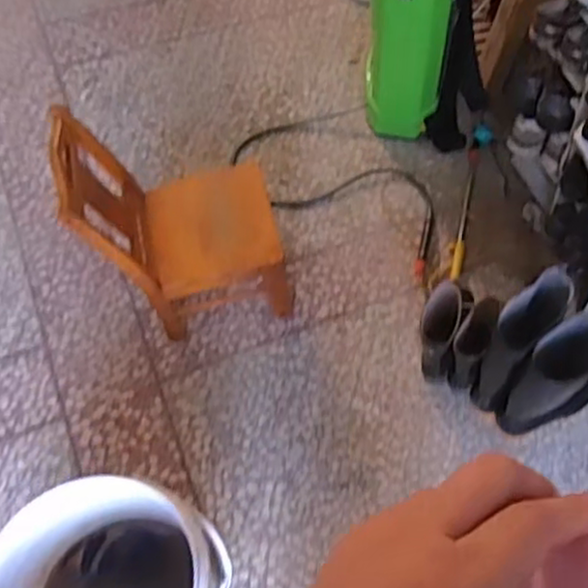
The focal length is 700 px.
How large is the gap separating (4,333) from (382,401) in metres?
0.781

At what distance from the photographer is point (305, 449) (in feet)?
4.390

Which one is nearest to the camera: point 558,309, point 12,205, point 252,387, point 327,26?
point 558,309

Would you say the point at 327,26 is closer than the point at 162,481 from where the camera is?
No

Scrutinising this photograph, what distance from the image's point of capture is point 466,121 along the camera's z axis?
5.567ft

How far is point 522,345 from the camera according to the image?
1.043 metres

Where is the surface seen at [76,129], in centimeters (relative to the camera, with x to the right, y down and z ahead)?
(-34.9, -27.0, 121.4)

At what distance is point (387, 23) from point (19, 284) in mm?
938

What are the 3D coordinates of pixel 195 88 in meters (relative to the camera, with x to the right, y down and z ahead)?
(-0.239, -0.518, 1.821)

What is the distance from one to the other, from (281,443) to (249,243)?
38.7cm

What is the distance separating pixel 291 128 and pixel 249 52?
28.2 cm

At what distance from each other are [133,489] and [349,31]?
1353 millimetres

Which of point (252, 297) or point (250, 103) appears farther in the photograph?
point (250, 103)

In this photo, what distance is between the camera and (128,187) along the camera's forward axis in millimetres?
1348

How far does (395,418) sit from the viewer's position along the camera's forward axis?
4.433ft

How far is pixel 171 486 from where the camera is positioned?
133.4 cm

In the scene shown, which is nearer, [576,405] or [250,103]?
[576,405]

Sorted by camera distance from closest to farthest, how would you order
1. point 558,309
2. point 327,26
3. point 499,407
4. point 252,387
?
point 558,309, point 499,407, point 252,387, point 327,26

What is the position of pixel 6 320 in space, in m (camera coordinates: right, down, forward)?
(-0.578, 0.056, 1.531)

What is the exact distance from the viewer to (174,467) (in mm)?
1351

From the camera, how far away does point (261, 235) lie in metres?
1.352

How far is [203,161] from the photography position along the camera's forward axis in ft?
5.670

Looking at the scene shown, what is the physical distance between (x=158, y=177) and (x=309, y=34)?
585mm
